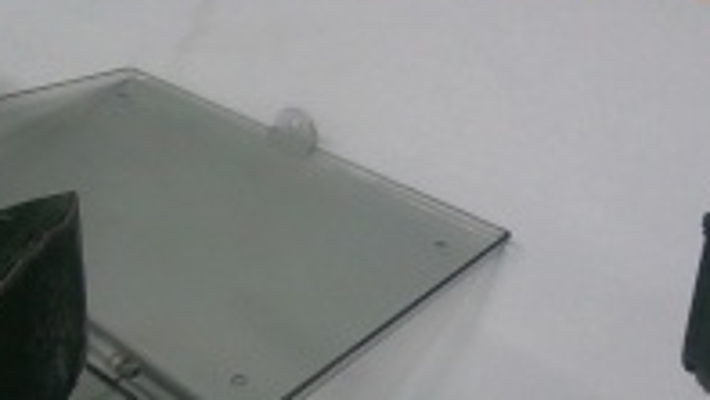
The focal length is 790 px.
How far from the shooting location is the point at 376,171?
0.923 ft

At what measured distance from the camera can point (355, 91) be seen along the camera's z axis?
318 mm

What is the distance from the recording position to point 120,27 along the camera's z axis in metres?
0.370

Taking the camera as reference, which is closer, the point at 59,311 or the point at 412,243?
the point at 59,311

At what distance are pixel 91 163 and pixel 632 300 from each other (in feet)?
0.638

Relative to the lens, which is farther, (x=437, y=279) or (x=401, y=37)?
(x=401, y=37)

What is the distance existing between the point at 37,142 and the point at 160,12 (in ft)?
0.351

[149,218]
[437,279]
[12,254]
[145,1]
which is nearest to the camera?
[12,254]

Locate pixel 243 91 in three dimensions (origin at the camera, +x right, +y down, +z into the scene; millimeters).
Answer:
(-47, -45, 324)

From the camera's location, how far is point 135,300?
0.786 ft

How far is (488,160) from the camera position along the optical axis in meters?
0.283

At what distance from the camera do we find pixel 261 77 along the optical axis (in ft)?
1.085

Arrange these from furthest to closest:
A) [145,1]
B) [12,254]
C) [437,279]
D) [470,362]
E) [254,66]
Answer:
[145,1] → [254,66] → [437,279] → [470,362] → [12,254]

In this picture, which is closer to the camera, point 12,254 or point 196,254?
point 12,254

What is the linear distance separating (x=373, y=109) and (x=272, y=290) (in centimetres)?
9.8

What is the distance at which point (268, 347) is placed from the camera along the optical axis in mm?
224

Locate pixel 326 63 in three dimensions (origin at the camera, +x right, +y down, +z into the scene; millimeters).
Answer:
(-13, -59, 336)

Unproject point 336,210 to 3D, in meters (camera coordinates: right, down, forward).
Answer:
(-0.007, 0.004, 0.266)

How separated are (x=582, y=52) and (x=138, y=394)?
0.243m

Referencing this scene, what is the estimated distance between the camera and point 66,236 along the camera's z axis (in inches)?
3.29

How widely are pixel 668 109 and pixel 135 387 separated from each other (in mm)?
225

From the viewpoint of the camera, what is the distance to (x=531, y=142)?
289 mm

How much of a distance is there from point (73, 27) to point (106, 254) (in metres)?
0.164
